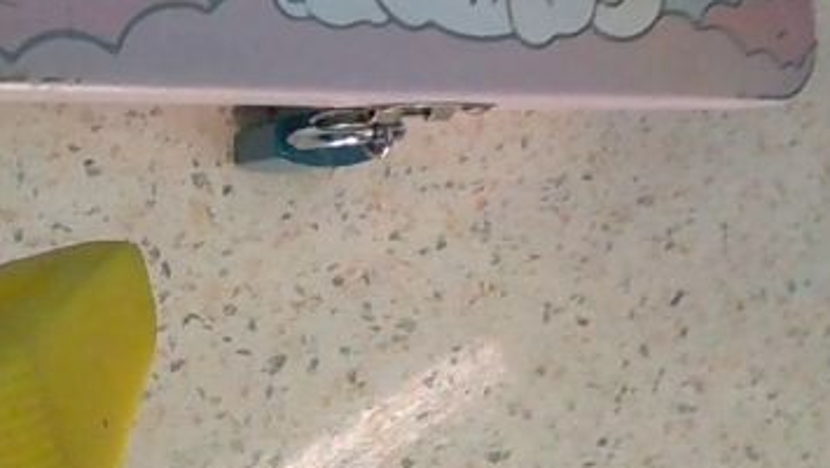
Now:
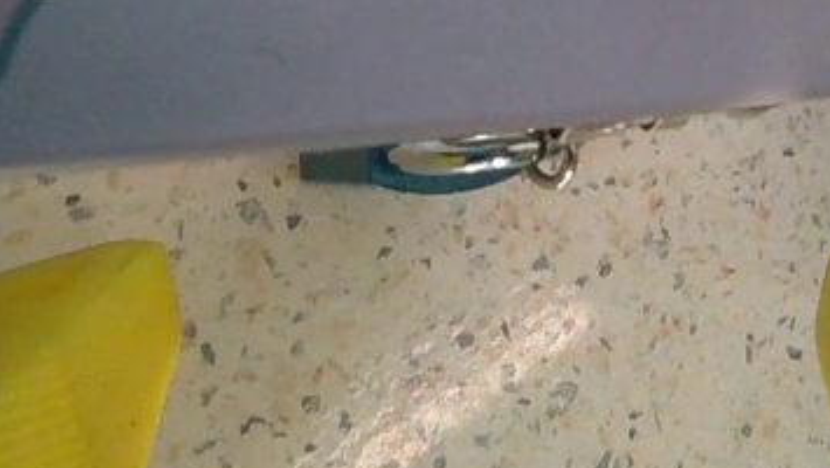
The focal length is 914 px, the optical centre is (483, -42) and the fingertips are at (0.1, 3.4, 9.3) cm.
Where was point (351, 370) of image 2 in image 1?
[259, 292]
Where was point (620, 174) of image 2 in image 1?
[457, 180]
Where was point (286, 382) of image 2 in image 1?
[215, 293]
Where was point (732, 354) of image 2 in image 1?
[533, 316]
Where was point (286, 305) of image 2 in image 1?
[218, 244]
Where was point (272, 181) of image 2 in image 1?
[215, 163]
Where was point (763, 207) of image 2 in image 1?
[564, 213]
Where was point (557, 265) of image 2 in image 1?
[406, 238]
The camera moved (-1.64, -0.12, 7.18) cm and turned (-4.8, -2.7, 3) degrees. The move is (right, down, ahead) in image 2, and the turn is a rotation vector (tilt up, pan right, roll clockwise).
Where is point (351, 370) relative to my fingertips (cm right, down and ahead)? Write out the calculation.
Same point in image 1: (259, 292)
Lens distortion: small
Without the rotation = (259, 292) rotated by (4.8, 2.7, -3) degrees = (325, 214)
Disparity in y = 214 - 370 = -156 px
Pixels from centre = 214 - (-42) = 256 px
Depth = (focal length * move down - pixels from centre * move ahead) / disparity = (914 * (-0.12) - 256 * 7.18) / (-156) = (-109.68 - 1838.08) / (-156) = -1947.76 / (-156) = 12.5 cm
Right of the camera = (x - centre x) * depth / focal length = (351 - 483) * 12.5 / 914 = -1.8 cm
Down from the camera = (y - centre y) * depth / focal length = (370 - (-42)) * 12.5 / 914 = 5.6 cm
From the fingertips = (right, down, depth) - fingertips = (-1.8, 5.6, 12.5) - (0.1, 3.4, 9.3) = (-1.9, 2.2, 3.2) cm
If I closed now, would that point be between the fingertips? no
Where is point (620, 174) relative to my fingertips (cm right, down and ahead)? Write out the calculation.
Same point in image 1: (457, 180)
Lens distortion: small
Without the rotation = (457, 180) rotated by (4.8, 2.7, -3) degrees = (510, 100)
Disparity in x = 510 - 620 = -110 px
Pixels from centre = 510 - 483 = 27 px
Depth = (focal length * move right - pixels from centre * move ahead) / disparity = (914 * (-1.64) - 27 * 7.18) / (-110) = (-1498.96 - 193.86) / (-110) = -1692.82 / (-110) = 15.4 cm
Right of the camera = (x - centre x) * depth / focal length = (620 - 483) * 15.4 / 914 = 2.3 cm
Down from the camera = (y - centre y) * depth / focal length = (174 - (-42)) * 15.4 / 914 = 3.6 cm
From the fingertips = (right, down, depth) - fingertips = (2.3, 3.6, 15.4) - (0.1, 3.4, 9.3) = (2.2, 0.2, 6.1) cm
If I closed now, would that point be between the fingertips? no
